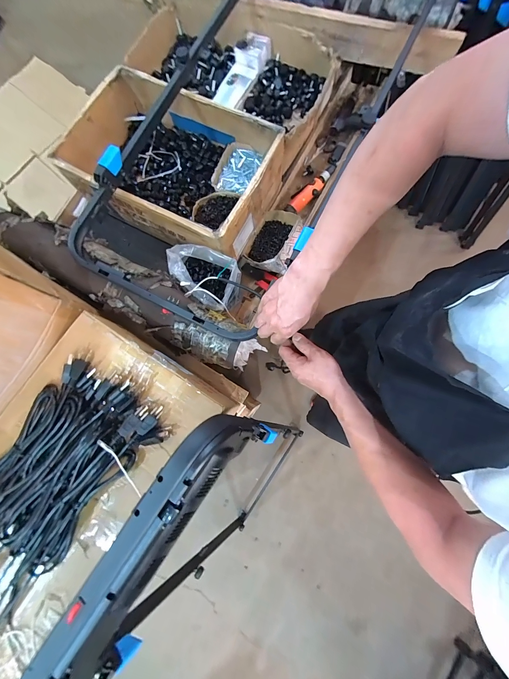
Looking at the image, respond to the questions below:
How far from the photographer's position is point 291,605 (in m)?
1.24

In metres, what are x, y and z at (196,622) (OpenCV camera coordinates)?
(-0.252, 1.223, 1.218)

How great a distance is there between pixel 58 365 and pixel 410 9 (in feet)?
4.13

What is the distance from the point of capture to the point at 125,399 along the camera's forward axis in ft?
1.58

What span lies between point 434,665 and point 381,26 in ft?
7.58

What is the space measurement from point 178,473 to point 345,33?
119.6 centimetres

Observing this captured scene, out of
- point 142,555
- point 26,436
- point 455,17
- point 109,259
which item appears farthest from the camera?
point 455,17

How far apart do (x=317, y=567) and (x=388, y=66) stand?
6.318 ft

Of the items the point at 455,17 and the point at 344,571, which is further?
the point at 344,571

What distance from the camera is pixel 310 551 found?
1279 millimetres

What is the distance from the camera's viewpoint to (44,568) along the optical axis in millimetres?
457

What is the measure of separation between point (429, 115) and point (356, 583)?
5.416 ft

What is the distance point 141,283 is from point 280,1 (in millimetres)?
903

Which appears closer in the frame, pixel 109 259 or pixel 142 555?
pixel 142 555

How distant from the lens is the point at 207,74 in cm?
95.0

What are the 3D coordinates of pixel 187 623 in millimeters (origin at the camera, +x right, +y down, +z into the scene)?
(-287, 1220, 1211)

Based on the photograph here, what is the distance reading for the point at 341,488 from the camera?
1317mm

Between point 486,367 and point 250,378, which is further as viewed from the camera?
point 250,378

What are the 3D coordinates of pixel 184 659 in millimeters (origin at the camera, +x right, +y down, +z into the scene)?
(-298, 1352, 1193)

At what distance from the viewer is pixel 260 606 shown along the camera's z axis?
1.24m

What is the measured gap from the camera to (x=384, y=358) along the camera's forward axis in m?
0.42

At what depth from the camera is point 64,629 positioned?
339 millimetres

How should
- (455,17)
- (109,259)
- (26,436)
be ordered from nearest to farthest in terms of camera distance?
(26,436), (109,259), (455,17)
